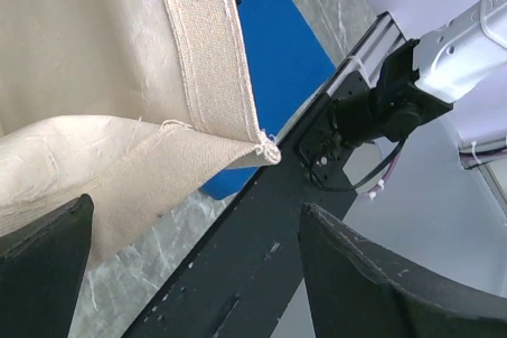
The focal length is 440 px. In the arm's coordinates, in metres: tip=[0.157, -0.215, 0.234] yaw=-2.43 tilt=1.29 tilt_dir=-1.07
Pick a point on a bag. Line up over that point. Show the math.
Bag: at (72, 65)
Where the gripper would land: (24, 261)
Gap right in the image ≈ -0.019 m (measured parallel to the ground, though from here the point appears right of the landing spot)
Gap up in the image ≈ 0.098 m
Image right, in the arm's axes = (cos(yaw), sin(yaw)) = (cos(-2.43), sin(-2.43)) = (-0.757, -0.653)
Image up, in the arm's axes = (-sin(yaw), cos(yaw)) = (0.653, -0.757)
Move = gap right * image right + gap up * image up = -0.019 * (-0.757, -0.653) + 0.098 * (0.653, -0.757) = (0.078, -0.062) m
Goal = tip + move = (0.157, -0.215) + (0.078, -0.062) = (0.235, -0.277) m
Length of the move = sqrt(0.078^2 + (-0.062)^2) = 0.100 m
Lined up before moving (within 0.02 m)? 0.100 >= 0.02, so no
